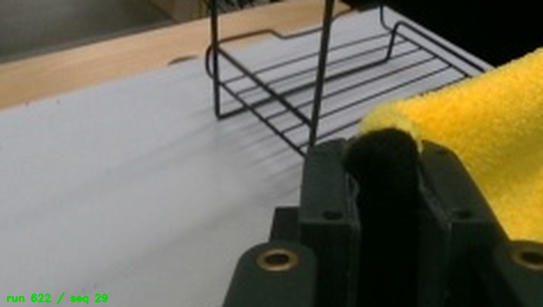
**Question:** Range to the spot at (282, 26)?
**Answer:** Looks like 55.9 cm.

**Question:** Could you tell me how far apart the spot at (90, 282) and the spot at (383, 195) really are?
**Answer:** roughly 22.9 cm

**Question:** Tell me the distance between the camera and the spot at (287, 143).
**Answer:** Its depth is about 38.0 cm.

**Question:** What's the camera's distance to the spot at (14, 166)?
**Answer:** Somewhere near 33.8 cm.

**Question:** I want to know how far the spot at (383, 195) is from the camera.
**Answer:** Depth: 8.6 cm.

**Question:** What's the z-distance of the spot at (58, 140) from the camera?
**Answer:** It's roughly 36.1 cm from the lens.

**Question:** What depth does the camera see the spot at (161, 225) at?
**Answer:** Maybe 30.8 cm.

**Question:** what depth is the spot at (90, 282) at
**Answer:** 27.5 cm, roughly.

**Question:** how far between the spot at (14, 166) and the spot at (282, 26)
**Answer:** 32.1 cm

